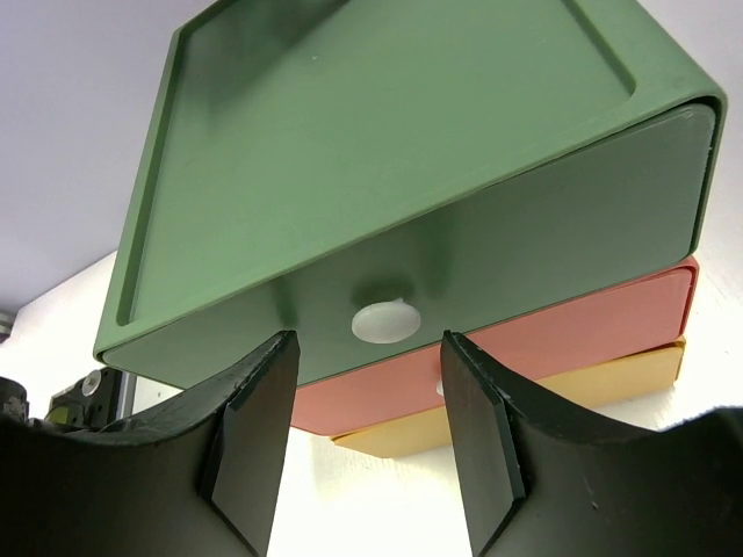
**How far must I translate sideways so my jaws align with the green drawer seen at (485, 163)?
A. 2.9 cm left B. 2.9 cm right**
B.

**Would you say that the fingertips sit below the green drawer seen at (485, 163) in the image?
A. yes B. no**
A.

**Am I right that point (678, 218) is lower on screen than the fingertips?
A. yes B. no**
B.

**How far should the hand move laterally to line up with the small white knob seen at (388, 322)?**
0.6 cm right

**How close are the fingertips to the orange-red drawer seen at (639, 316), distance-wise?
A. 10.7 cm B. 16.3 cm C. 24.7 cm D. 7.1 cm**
A.

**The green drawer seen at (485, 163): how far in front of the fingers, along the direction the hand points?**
1.4 cm

